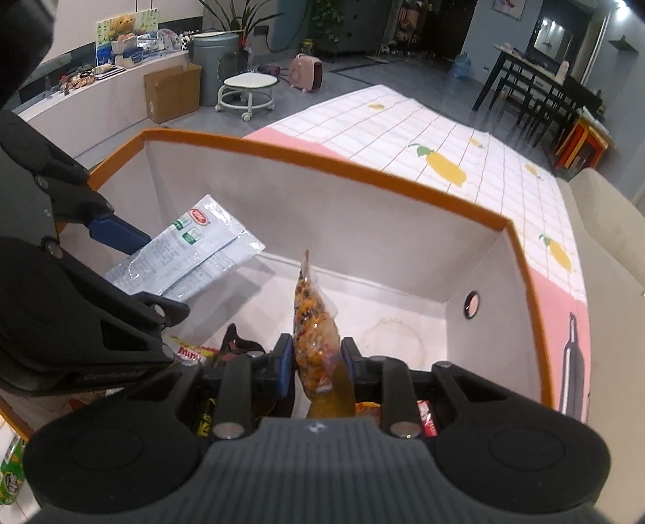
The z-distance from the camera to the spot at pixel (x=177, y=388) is 7.1 centimeters.
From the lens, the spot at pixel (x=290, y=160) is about 19.5 centimeters away.
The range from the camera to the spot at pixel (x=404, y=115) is 59.5 centimeters.
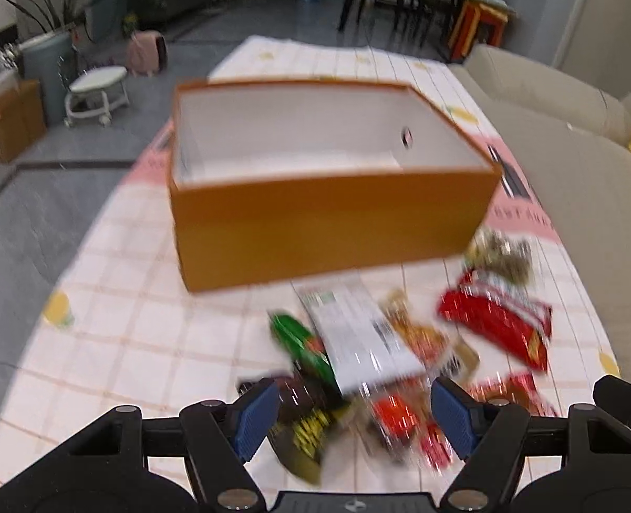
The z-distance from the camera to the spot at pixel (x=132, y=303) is 33.0 centimeters.
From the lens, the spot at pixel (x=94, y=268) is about 35.4 centimeters away.
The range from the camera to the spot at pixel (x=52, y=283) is 82.2 centimeters.
